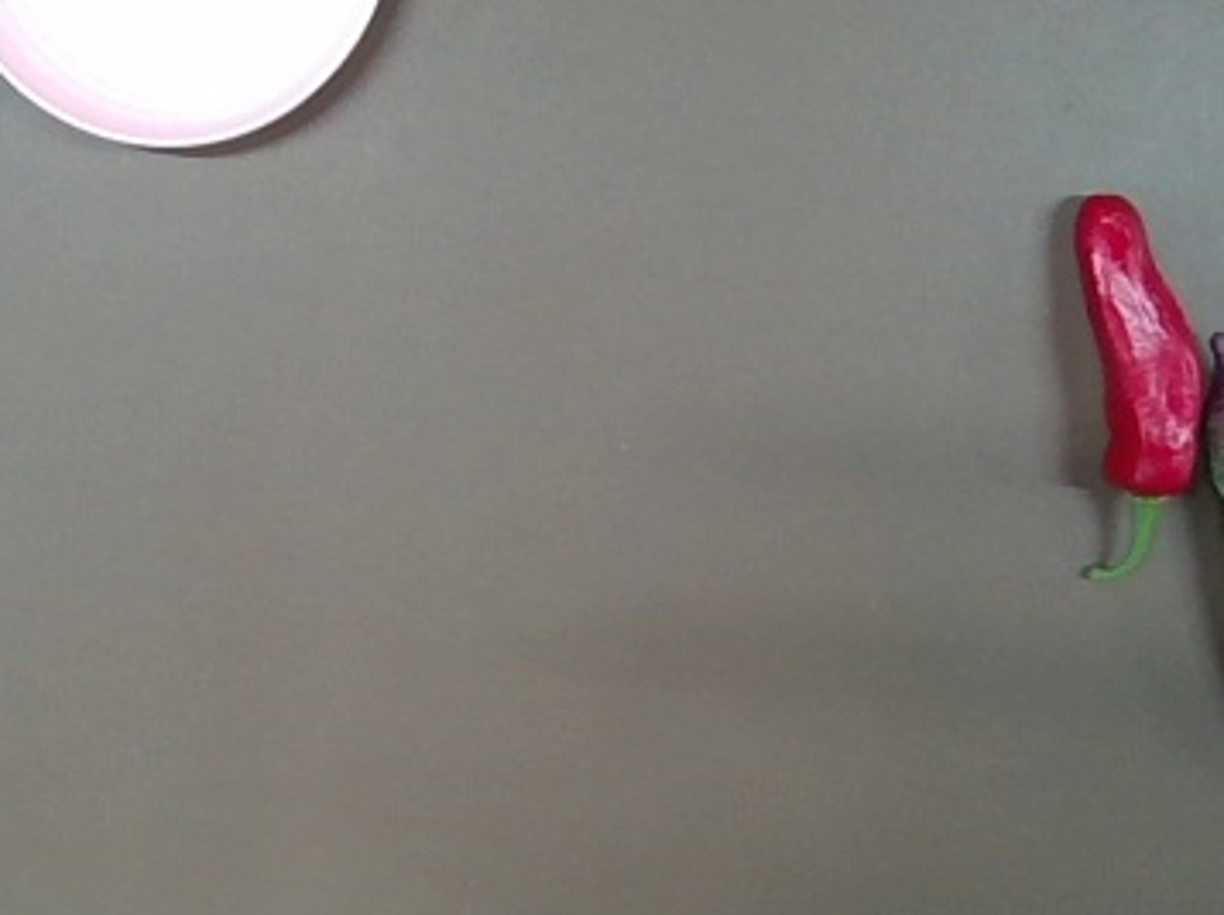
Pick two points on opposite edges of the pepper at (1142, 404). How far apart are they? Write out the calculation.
Real size: about 16.0 cm
Opposite edges: (1136, 209), (1147, 551)
Size in pixels = sqrt((1147 - 1136)^2 + (551 - 209)^2) = 342 px
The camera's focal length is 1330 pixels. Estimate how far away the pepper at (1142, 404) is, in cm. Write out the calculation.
Distance from the camera = focal length * real size / size in pixels = 1330 * 16.0 / 342 = 62.2 cm
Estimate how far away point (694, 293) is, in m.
0.602
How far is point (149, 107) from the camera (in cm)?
58.1
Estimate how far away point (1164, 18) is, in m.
0.570
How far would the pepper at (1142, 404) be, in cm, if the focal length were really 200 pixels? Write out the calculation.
Distance from the camera = focal length * real size / size in pixels = 200 * 16.0 / 342 = 9.4 cm
